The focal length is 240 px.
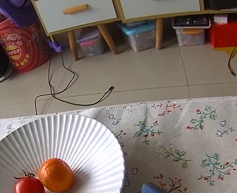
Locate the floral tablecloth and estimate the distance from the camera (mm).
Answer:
(230, 143), 279 mm

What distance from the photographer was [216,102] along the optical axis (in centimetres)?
33.2

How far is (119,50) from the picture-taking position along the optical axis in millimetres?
1226

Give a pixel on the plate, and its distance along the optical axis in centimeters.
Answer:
(88, 137), 29.3 centimeters

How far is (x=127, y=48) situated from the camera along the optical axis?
1.233 metres

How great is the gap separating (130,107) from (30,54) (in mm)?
1070

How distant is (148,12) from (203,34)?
29.0 centimetres

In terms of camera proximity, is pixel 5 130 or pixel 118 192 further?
pixel 5 130

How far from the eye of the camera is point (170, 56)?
110.2 centimetres

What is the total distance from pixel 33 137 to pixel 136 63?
0.846 m

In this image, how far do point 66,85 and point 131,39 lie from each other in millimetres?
396

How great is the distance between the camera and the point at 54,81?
1.142 metres

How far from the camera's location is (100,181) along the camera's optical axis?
9.53 inches

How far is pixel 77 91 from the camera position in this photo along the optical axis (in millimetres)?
1041

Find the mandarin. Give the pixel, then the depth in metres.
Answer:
(56,174), 0.246 metres

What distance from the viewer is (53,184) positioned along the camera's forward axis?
9.57 inches

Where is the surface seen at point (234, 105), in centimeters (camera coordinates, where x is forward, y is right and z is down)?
(32.3, 17.5, 0.7)

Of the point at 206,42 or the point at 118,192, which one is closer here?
the point at 118,192

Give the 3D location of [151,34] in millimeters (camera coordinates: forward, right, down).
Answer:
(1143, 170, -308)

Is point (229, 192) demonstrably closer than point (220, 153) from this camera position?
Yes
